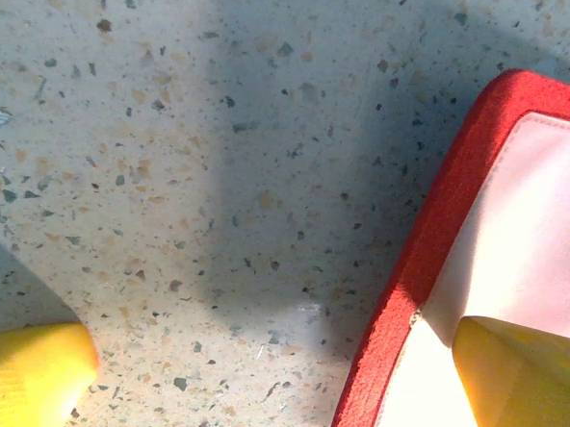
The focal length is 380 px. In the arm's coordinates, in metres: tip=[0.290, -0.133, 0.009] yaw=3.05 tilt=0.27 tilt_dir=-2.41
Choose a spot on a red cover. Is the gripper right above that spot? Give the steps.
Red cover: at (517, 92)
Going straight down, the gripper lands at: (264, 327)
Gap right in the image ~ 0.050 m
Gap up in the image ~ 0.058 m
Image right, in the arm's axes = (cos(yaw), sin(yaw)) = (cos(3.05), sin(3.05)) = (-0.996, 0.091)
Image up, in the arm's axes = (-sin(yaw), cos(yaw)) = (-0.091, -0.996)
Move = gap right * image right + gap up * image up = 0.050 * (-0.996, 0.091) + 0.058 * (-0.091, -0.996) = (-0.055, -0.053) m
Goal = tip + move = (0.290, -0.133) + (-0.055, -0.053) = (0.235, -0.186) m
Distance to move = sqrt((-0.055)**2 + (-0.053)**2) = 0.076 m
Lined up (within 0.02 m)? 0.076 >= 0.02, so no
